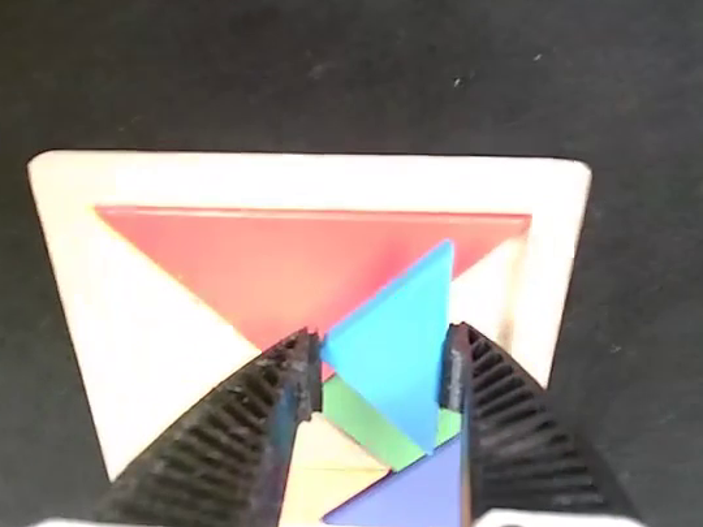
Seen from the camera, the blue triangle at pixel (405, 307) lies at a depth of twelve centimetres.
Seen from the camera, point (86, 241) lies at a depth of fourteen centimetres.
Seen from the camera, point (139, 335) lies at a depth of fifteen centimetres.
